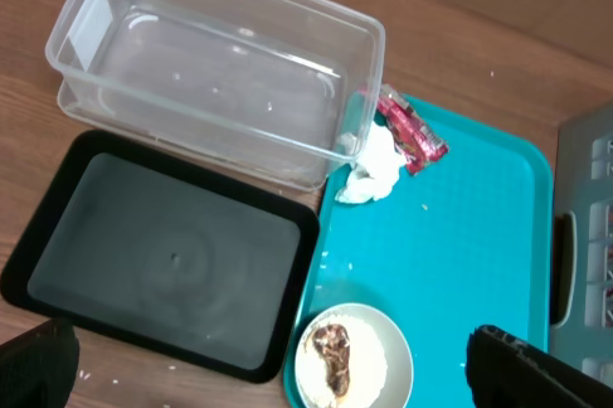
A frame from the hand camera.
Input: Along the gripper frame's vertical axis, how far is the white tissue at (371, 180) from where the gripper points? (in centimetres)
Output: 12.1 down
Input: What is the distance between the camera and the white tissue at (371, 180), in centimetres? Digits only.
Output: 47.6
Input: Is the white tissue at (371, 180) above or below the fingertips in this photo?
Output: above
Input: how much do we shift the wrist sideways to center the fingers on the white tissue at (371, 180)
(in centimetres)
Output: 11.3 to the right
